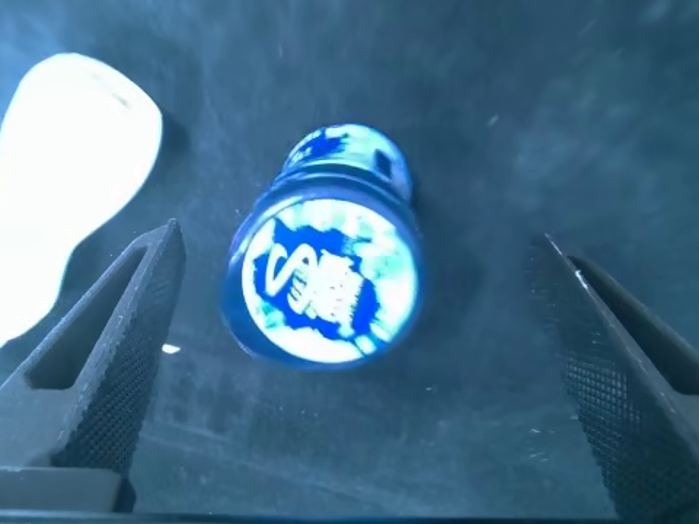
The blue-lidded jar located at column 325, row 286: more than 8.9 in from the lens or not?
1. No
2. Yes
1. No
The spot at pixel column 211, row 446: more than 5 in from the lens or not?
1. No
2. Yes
2. Yes
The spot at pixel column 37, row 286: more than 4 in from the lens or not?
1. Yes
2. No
1. Yes
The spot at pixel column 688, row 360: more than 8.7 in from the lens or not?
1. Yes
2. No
2. No
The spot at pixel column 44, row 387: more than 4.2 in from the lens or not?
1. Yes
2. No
2. No
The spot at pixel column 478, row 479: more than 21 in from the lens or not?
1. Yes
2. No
2. No
